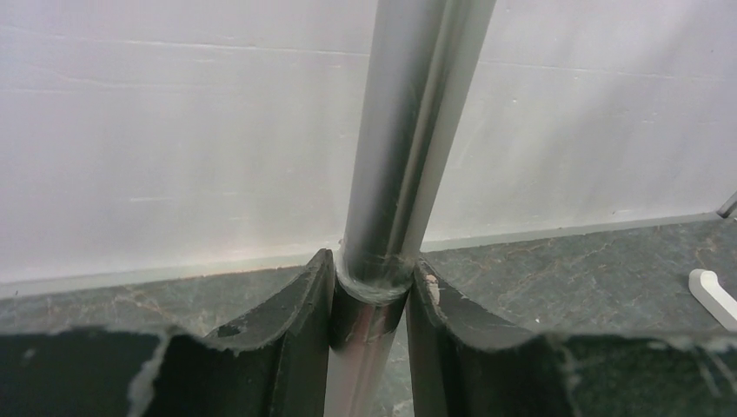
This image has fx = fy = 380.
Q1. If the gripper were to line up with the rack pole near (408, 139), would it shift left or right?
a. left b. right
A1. b.

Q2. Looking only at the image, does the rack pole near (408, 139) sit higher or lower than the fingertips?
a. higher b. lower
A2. a.

